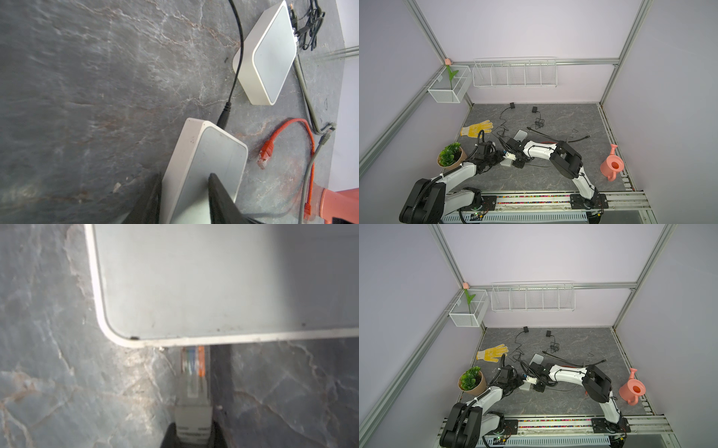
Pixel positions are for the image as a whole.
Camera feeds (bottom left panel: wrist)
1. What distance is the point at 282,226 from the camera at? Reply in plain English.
The image puts the point at 282,226 at a depth of 6.5 cm.
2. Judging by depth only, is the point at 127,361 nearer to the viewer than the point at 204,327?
No
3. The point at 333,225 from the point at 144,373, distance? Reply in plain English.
As the crow flies, the point at 333,225 to the point at 144,373 is 8.5 cm.
